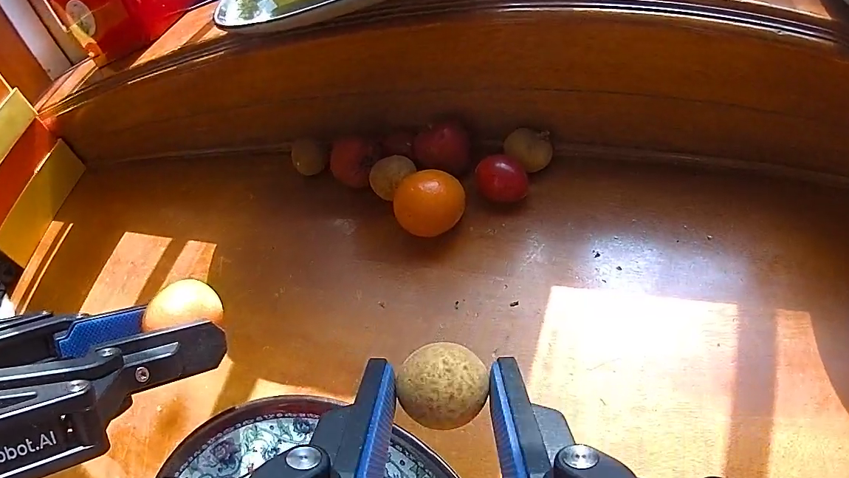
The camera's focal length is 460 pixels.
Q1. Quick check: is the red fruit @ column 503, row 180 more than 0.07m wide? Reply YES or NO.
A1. NO

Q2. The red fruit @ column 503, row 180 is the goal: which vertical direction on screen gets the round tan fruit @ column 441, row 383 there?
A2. up

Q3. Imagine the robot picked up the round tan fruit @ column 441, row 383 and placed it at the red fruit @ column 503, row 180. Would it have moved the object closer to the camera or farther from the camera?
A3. farther

